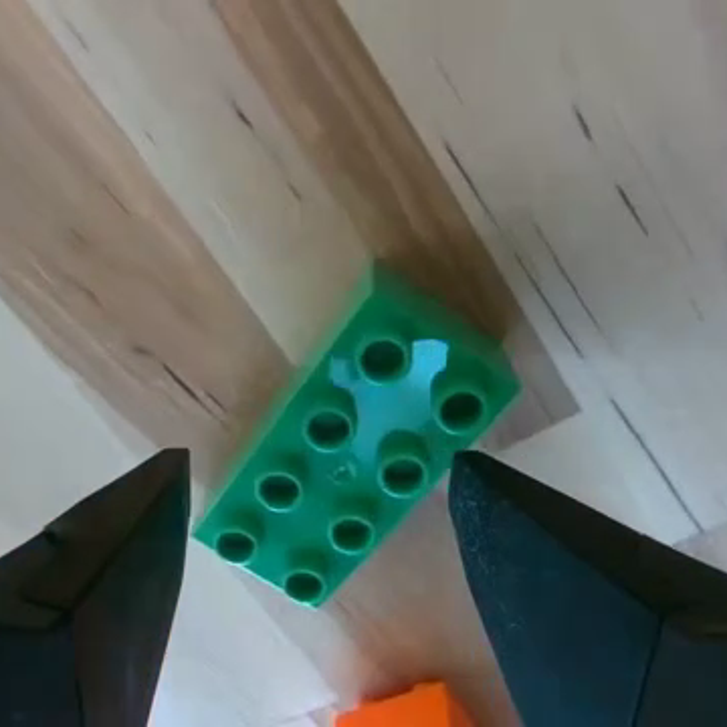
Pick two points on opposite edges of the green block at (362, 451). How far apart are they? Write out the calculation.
Real span ≈ 3.0 cm
Endpoints: (285, 397), (424, 494)
Span in pixels = √((424 - 285)² + (494 - 397)²) = 169 px
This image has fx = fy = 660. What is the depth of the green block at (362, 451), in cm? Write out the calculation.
Depth = focal length · real span / span in pixels = 660 · 3.0 / 169 = 11.7 cm
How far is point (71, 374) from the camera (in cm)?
14.5
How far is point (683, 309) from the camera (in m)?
0.123
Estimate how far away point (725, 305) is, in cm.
12.2
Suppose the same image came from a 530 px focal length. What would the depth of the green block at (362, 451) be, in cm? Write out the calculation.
Depth = focal length · real span / span in pixels = 530 · 3.0 / 169 = 9.4 cm
